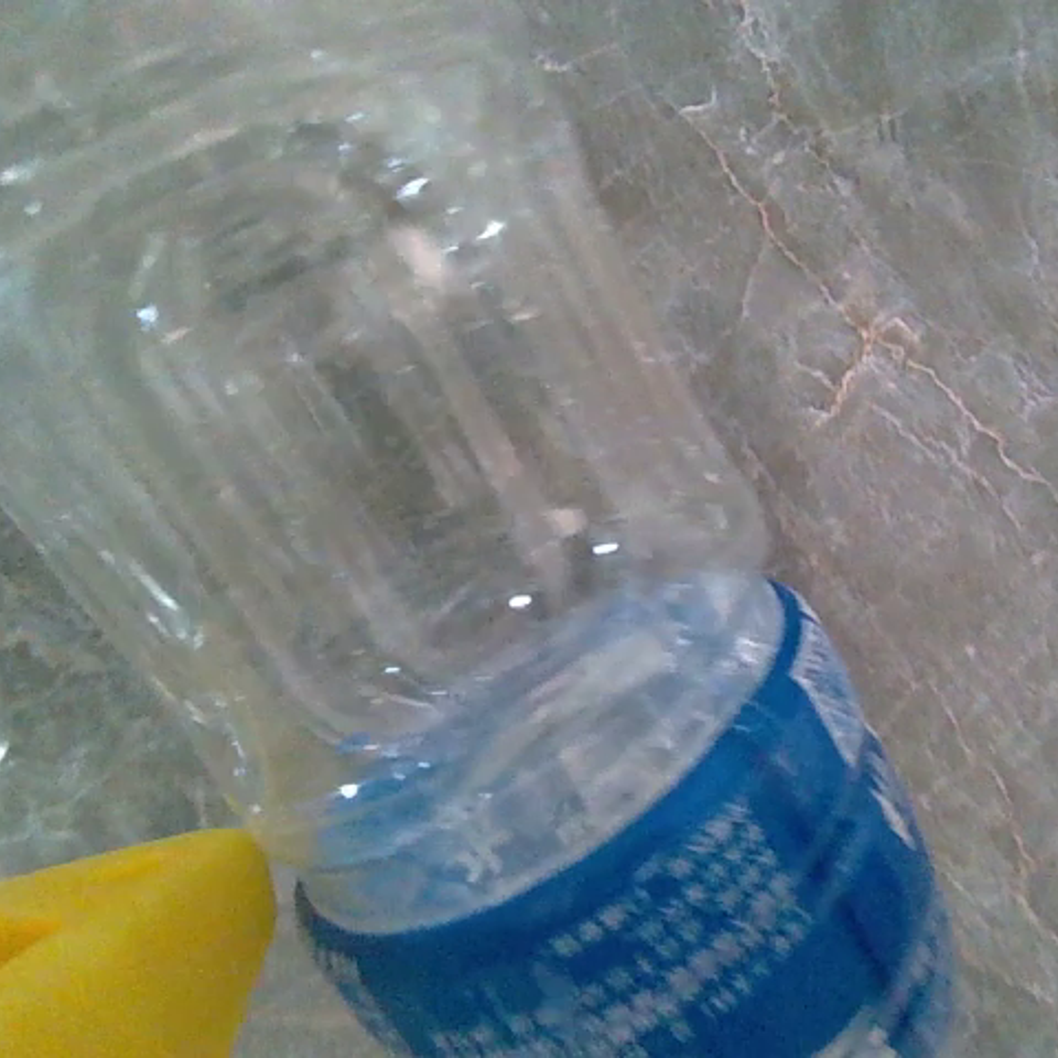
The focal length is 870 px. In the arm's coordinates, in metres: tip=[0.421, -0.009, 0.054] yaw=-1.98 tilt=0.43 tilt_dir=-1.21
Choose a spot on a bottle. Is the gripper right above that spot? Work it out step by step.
Bottle: pixel (329, 406)
Where the gripper would land: (670, 852)
Error right in the picture ≈ -0.034 m
Error up in the picture ≈ 0.048 m
Picture right, in the arm's axes = (cos(yaw), sin(yaw)) = (cos(-1.98), sin(-1.98)) = (-0.398, -0.917)
Picture up, in the arm's axes = (-sin(yaw), cos(yaw)) = (0.917, -0.398)
Move = error right × picture right + error up × picture up = -0.034 × (-0.398, -0.917) + 0.048 × (0.917, -0.398) = (0.058, 0.012) m
Goal = tip + move = (0.421, -0.009) + (0.058, 0.012) = (0.479, 0.003) m
Distance to move = √(0.058² + 0.012²) = 0.059 m
Lined up (within 0.02 m)? 0.059 ≥ 0.02, so no
